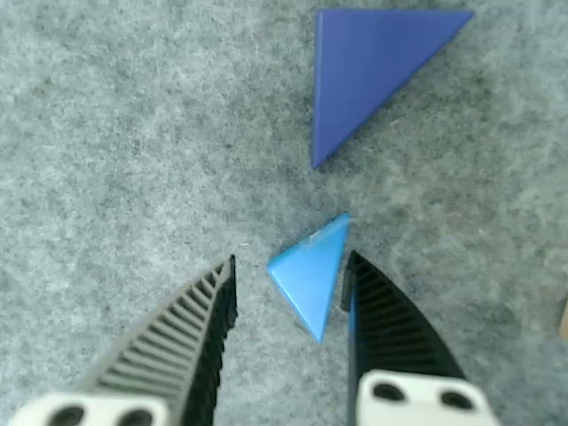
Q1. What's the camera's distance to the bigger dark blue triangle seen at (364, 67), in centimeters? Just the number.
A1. 12.6

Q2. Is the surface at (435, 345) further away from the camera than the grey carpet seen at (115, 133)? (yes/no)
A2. no

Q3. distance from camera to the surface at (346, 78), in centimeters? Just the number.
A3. 12.7

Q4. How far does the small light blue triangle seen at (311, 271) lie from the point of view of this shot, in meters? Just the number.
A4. 0.141

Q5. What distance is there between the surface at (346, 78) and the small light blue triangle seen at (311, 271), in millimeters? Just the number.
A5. 65

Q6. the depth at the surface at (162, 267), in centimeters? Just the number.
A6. 14.9

